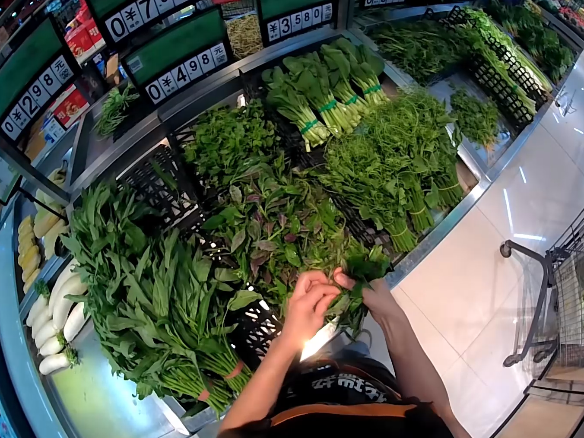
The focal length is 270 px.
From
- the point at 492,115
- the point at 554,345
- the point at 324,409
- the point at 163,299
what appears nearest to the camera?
the point at 324,409

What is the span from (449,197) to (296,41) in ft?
2.393

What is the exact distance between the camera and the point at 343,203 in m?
0.601

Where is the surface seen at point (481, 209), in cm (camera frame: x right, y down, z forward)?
(115.8, -5.5, 134.0)

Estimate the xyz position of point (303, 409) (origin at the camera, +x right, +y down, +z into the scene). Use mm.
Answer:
(3, 224, 255)

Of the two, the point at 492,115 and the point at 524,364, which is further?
the point at 524,364

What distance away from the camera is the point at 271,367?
373mm

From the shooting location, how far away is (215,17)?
0.527m

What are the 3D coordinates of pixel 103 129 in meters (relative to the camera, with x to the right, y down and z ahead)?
(-0.767, -0.342, 0.815)

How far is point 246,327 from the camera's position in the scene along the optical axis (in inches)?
24.44

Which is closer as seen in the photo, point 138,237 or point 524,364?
point 138,237

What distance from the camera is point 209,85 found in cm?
71.7

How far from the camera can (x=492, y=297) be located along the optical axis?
1228mm

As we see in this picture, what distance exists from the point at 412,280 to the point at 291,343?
108.0 cm

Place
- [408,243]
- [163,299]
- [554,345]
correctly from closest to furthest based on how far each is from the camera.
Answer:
1. [163,299]
2. [408,243]
3. [554,345]

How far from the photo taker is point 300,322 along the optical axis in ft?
1.275

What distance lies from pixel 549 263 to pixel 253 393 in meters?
1.437

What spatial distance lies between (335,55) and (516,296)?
1.735m

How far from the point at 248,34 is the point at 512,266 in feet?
6.519

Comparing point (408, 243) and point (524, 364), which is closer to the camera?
point (408, 243)

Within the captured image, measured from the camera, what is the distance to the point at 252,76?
67.2cm

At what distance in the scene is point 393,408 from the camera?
24.0cm

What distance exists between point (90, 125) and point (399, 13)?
1472 millimetres
